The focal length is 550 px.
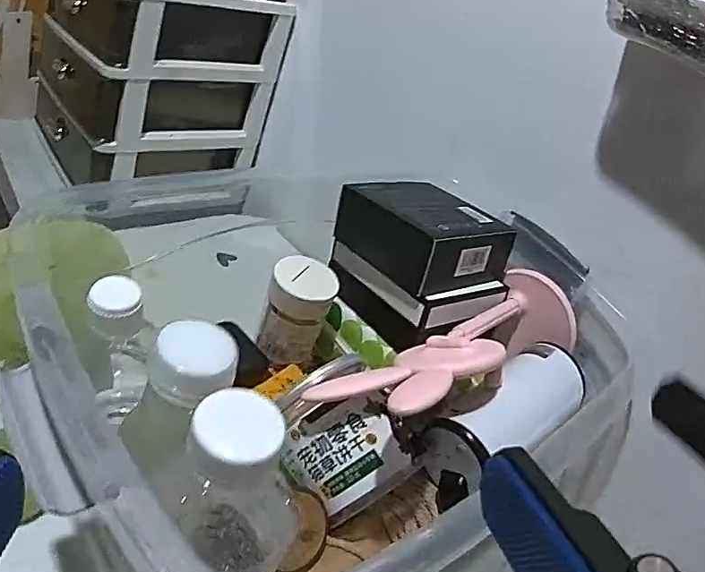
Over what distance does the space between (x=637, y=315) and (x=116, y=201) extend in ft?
1.274

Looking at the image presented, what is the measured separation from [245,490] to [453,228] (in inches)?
10.06

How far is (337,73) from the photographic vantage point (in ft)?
1.921

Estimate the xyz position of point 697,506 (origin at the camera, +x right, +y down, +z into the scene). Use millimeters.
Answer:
(294, 174, 364)

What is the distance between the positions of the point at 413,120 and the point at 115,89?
31.5 centimetres

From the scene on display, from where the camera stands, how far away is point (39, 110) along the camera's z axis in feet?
2.369

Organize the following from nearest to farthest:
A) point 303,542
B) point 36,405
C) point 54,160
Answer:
point 36,405 → point 303,542 → point 54,160

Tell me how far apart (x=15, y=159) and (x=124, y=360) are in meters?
0.537

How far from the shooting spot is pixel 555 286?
1.361 ft

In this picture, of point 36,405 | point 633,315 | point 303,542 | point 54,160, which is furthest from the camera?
point 54,160

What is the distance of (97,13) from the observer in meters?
0.512

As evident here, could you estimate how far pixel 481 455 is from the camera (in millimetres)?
323

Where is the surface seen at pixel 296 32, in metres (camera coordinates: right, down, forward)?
(-0.058, -0.306, 0.615)

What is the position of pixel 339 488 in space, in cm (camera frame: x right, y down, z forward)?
(-0.5, 12.0, 31.4)

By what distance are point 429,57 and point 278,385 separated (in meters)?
0.333

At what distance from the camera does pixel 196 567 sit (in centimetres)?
14.7

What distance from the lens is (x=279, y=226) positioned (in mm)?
394

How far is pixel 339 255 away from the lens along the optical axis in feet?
1.427

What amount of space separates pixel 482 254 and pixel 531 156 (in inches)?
4.64

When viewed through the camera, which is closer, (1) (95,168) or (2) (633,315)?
(2) (633,315)

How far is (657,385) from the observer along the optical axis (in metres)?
0.391

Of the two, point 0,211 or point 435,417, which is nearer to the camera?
point 435,417

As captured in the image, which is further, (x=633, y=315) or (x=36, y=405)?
(x=633, y=315)
